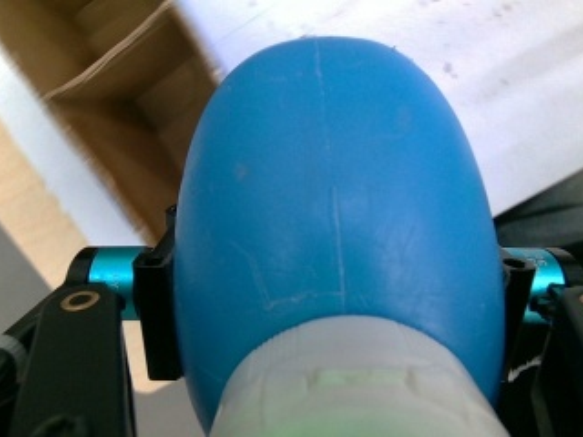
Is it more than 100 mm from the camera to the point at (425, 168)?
no
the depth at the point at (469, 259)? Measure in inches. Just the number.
2.9
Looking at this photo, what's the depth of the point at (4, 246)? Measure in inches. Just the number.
41.0
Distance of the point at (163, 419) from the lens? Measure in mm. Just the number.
1272
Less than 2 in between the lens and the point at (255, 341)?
no
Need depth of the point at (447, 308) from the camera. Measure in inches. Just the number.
2.7
